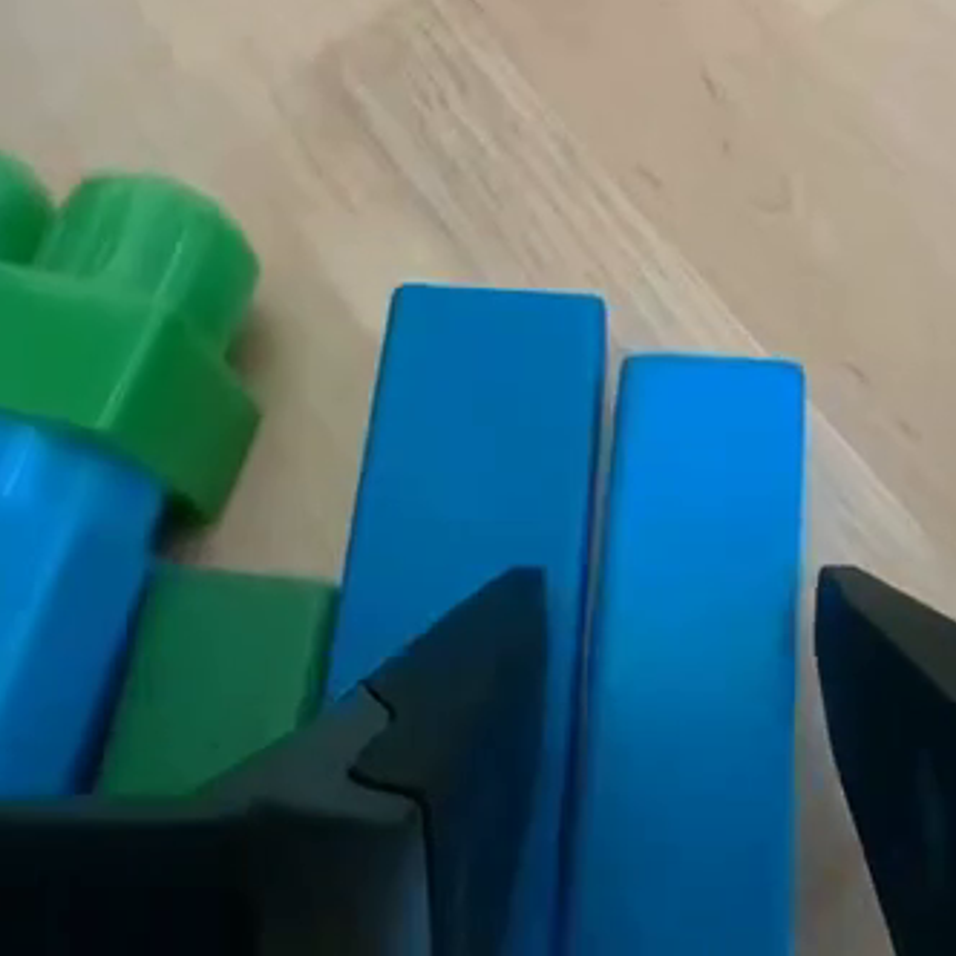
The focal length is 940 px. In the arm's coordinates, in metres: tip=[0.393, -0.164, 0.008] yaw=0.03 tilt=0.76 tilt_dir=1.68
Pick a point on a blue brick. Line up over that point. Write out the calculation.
Blue brick: at (698, 611)
Spot straight below the gripper: (687, 606)
Error right in the picture ≈ 0.002 m
Error up in the picture ≈ 0.000 m
Picture right, in the arm's axes = (cos(yaw), sin(yaw)) = (cos(0.03), sin(0.03)) = (1.000, 0.030)
Picture up, in the arm's axes = (-sin(yaw), cos(yaw)) = (-0.030, 1.000)
Move = error right · picture right + error up · picture up = 0.002 · (1.000, 0.030) + 0.000 · (-0.030, 1.000) = (0.002, 0.000) m
New position = tip + move = (0.393, -0.164) + (0.002, 0.000) = (0.395, -0.164) m
Length of the move = √(0.002² + 0.000²) = 0.002 m
Lined up already (within 0.02 m)? 0.002 < 0.02, so yes
